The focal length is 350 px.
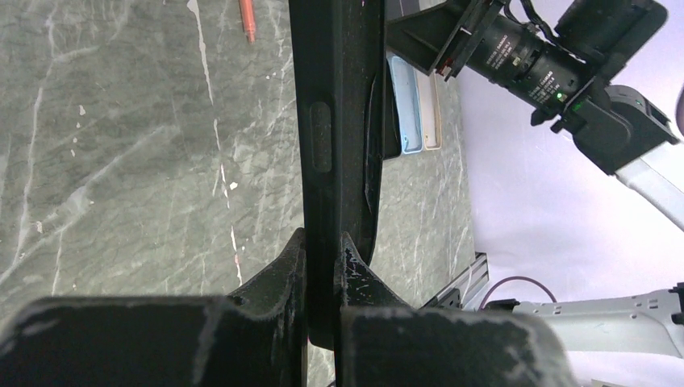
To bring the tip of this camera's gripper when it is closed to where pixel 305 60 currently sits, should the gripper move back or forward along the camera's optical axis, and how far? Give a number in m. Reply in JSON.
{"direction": "back", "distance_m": 0.065}

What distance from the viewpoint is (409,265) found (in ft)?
1.874

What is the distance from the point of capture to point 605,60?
0.989 feet

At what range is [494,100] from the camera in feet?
2.528

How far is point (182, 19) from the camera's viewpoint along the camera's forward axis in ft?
0.971

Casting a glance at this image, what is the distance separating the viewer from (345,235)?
0.114m

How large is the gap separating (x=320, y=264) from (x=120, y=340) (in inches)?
2.82

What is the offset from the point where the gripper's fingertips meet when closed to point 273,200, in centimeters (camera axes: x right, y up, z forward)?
(-6.4, 1.3, 21.5)

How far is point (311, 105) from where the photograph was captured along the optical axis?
0.292 ft

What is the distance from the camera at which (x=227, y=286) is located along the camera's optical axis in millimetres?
320

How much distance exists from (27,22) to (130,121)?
0.261 feet

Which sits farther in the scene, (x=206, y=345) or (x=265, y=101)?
(x=265, y=101)

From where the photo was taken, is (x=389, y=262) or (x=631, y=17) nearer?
(x=631, y=17)

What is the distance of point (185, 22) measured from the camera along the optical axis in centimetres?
29.8

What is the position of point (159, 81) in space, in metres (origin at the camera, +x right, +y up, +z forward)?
(-0.147, 0.093, 0.280)

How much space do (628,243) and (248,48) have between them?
75.6 cm

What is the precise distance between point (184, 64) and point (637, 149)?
41.8 centimetres

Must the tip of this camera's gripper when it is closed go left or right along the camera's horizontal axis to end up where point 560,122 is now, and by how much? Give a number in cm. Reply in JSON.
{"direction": "right", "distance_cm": 22.3}

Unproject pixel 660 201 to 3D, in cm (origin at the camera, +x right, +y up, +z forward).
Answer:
(30.8, -0.6, 33.2)

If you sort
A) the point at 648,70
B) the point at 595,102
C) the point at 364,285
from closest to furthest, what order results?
the point at 364,285 < the point at 595,102 < the point at 648,70

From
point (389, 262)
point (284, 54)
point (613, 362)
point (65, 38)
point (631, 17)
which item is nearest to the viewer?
point (65, 38)

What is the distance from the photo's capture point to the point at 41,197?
0.222 meters

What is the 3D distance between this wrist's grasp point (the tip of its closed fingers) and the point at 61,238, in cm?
19.7

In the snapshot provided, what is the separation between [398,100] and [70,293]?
47.2cm

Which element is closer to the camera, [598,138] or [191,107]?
[191,107]

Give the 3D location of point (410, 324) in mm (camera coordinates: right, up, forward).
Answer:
(7, -13, 34)

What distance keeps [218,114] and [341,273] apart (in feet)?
0.883
